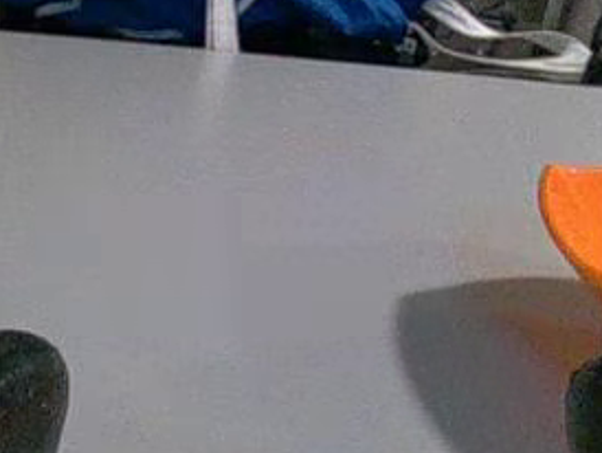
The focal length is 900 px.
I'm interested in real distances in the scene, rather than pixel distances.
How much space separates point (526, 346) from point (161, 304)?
0.137 m

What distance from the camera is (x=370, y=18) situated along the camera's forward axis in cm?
77.6

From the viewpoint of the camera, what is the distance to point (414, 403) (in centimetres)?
29.3

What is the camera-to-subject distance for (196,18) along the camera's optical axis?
2.321 feet

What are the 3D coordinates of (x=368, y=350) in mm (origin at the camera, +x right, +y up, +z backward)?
(24, -45, -319)

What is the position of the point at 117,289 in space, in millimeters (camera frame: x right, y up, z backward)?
(-69, -24, -332)

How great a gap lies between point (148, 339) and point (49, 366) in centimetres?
21.3

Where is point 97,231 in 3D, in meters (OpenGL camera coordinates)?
(-0.086, -0.003, -0.375)

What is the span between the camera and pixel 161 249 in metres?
0.369

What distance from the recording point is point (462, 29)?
33.37 inches

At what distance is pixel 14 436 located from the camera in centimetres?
8.1

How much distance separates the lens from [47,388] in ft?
0.302

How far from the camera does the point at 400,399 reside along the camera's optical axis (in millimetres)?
295

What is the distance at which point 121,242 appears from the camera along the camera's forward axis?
1.208 ft
